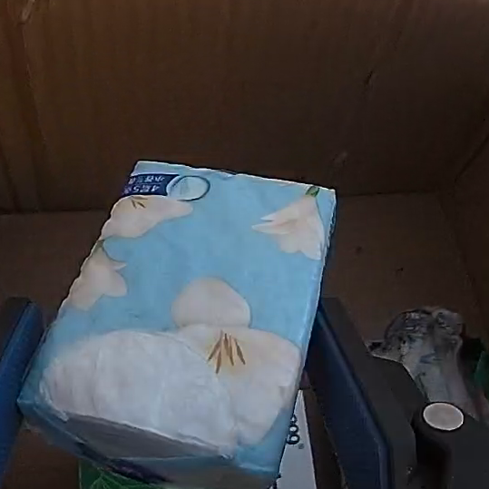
Does the width of the blue tissue pack exceed 0.02m? Format: JSON
=> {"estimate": true}
Camera-to-blue tissue pack range, in m? Format: JSON
=> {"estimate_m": 0.093}
